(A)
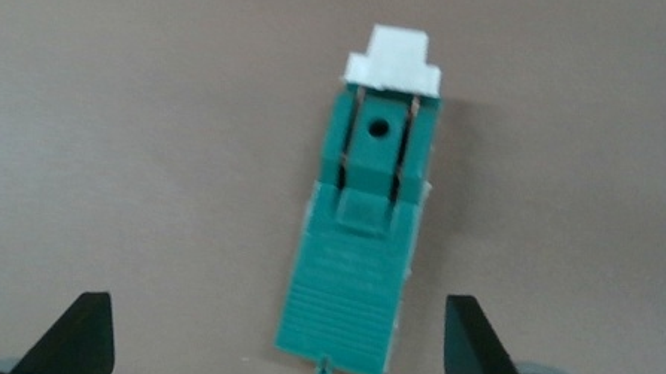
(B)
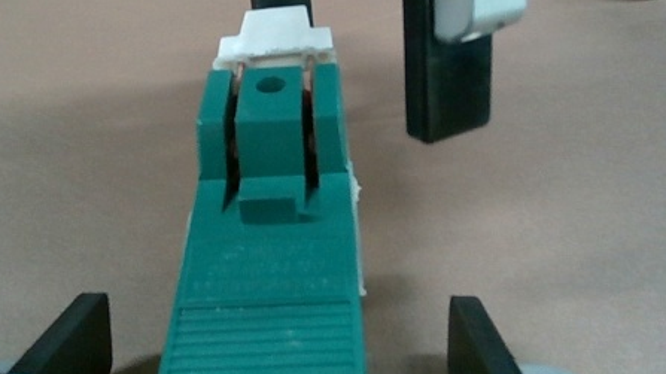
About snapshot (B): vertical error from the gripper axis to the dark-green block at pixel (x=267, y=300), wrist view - 0.9 inches up.
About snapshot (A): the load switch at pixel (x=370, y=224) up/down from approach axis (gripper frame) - 0.5 inches up.
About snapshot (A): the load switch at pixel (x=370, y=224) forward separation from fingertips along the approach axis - 2.5 inches.
